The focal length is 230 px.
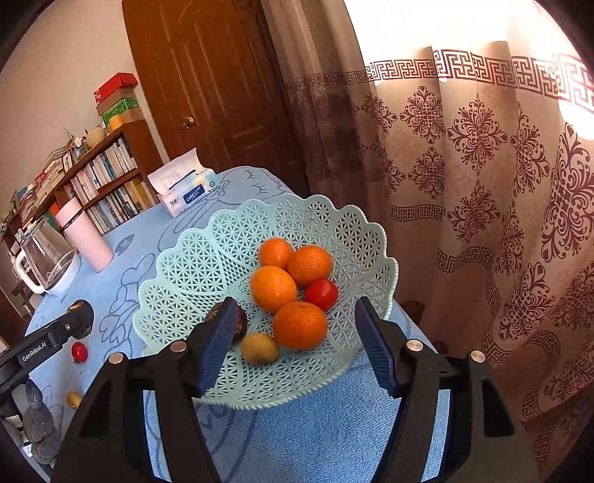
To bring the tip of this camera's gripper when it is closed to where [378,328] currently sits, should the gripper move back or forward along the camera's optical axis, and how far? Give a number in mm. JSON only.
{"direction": "back", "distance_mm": 45}

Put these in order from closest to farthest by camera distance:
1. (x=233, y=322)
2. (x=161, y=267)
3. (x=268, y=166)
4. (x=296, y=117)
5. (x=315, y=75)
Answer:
(x=233, y=322), (x=161, y=267), (x=315, y=75), (x=296, y=117), (x=268, y=166)

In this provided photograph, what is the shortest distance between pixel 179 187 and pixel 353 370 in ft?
1.435

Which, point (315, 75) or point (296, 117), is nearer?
point (315, 75)

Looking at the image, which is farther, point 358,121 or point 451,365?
point 358,121

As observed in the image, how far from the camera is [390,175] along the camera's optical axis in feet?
1.804

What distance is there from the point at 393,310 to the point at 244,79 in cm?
129.1

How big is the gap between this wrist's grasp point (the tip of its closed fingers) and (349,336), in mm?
44

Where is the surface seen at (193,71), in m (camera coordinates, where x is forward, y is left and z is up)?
(0.892, 0.553, 0.941)

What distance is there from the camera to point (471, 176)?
0.288 metres

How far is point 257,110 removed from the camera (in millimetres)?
1092

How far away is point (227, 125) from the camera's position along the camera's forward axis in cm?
111.3

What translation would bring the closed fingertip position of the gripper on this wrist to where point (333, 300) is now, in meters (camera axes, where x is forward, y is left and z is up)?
(0.045, -0.029, -0.008)

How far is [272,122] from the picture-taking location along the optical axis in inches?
44.85

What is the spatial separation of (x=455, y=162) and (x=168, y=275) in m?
0.438

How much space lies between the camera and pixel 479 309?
40.1cm

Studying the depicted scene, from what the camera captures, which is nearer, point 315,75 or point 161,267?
point 161,267

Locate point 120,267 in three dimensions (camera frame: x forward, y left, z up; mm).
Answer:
(329, 321, -44)

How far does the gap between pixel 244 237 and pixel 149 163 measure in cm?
115.6

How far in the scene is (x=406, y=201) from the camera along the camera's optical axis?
568 mm

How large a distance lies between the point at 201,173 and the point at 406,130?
481 millimetres

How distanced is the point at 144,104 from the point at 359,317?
149.2 centimetres

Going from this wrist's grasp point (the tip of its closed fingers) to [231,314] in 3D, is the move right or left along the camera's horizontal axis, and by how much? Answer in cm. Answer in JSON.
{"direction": "left", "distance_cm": 3.2}

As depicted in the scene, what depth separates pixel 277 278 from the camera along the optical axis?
176 millimetres

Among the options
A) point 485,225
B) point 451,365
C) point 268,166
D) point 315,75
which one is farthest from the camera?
point 268,166

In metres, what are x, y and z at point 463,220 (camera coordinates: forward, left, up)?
(0.340, -0.318, 0.043)

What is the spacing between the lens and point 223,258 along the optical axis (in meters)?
0.242
